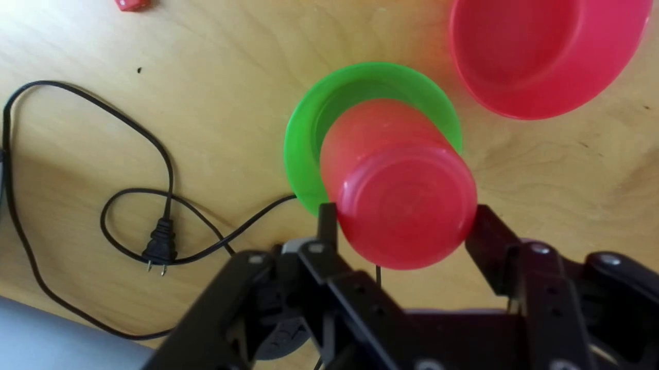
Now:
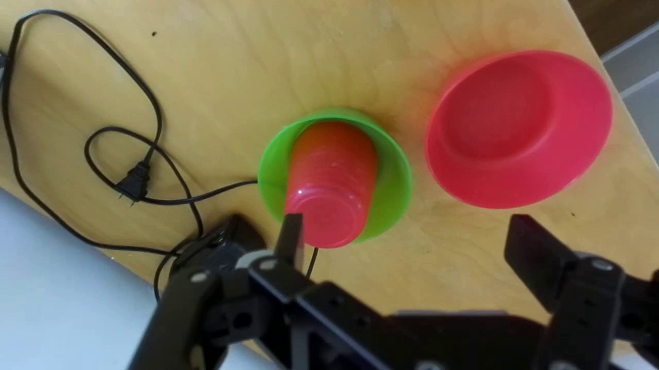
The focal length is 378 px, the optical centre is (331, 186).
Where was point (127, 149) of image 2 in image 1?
[145, 210]
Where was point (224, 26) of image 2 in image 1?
[205, 36]
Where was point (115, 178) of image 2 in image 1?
[139, 248]
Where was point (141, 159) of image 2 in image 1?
[161, 216]
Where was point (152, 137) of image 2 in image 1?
[166, 187]
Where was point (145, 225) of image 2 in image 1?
[186, 295]
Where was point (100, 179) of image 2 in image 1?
[124, 254]
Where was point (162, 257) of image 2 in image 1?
hidden
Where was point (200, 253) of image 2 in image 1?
hidden
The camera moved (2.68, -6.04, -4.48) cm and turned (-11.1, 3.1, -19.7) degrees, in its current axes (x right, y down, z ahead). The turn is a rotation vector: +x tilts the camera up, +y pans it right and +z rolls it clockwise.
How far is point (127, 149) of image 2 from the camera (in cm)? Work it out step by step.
In image 1: (145, 210)
Lens distortion: small
With the camera's turn undone = (145, 210) rotated by (11.1, -3.1, 19.7) degrees = (130, 66)
Disparity in y = 66 - 149 = -83 px
Pixels from centre = 66 - 186 = -120 px
Depth = (focal length * move down - pixels from centre * move ahead) / disparity = (378 * (-6.04) - (-120) * (-4.48)) / (-83) = (-2283.12 - 537.6) / (-83) = -2820.72 / (-83) = 34.0 cm
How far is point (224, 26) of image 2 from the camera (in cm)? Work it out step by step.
In image 1: (205, 36)
Lens distortion: small
With the camera's turn undone = (205, 36) rotated by (11.1, -3.1, 19.7) degrees = (246, -103)
Disparity in y = -103 - 26 = -129 px
Pixels from centre = -103 - 186 = -289 px
Depth = (focal length * move down - pixels from centre * move ahead) / disparity = (378 * (-6.04) - (-289) * (-4.48)) / (-129) = (-2283.12 - 1294.72) / (-129) = -3577.84 / (-129) = 27.7 cm
